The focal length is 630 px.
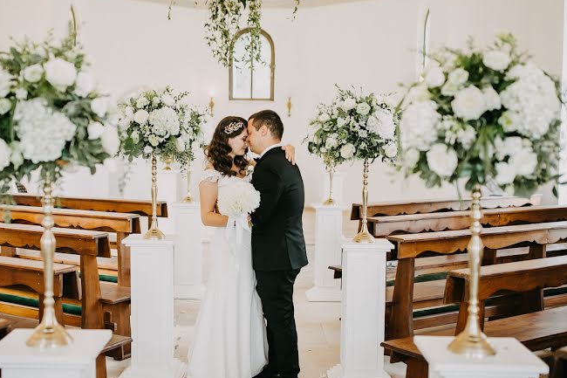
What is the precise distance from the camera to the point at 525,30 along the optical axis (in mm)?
9346

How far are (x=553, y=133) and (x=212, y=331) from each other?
2.39 meters

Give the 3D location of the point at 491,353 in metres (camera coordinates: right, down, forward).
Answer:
(0.74, 0.59, 2.33)

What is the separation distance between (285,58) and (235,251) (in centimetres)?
1000

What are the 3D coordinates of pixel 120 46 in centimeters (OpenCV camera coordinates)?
(-319, -279, 1219)

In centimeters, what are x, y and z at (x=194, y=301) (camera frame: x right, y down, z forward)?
(-90, 114, 643)

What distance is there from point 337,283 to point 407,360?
306 cm

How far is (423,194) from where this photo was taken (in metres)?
10.7

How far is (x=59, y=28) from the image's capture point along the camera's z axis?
378 inches

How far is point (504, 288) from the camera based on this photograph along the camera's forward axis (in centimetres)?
343

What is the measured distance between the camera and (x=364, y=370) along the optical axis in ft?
13.8

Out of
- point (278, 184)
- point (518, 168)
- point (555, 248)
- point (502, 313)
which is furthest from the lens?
point (555, 248)

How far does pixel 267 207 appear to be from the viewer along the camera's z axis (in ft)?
12.1

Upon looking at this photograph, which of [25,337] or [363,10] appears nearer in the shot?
[25,337]

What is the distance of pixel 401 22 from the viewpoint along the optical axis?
11877 millimetres

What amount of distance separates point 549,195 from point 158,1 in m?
8.15

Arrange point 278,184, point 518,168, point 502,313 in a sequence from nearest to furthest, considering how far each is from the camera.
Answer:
point 518,168, point 278,184, point 502,313

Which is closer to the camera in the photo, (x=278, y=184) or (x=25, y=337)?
(x=25, y=337)

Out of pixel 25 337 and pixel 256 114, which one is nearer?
pixel 25 337

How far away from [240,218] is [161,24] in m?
9.84

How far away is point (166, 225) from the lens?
356 inches

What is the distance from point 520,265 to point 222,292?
5.60ft

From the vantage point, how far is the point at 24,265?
10.8 ft
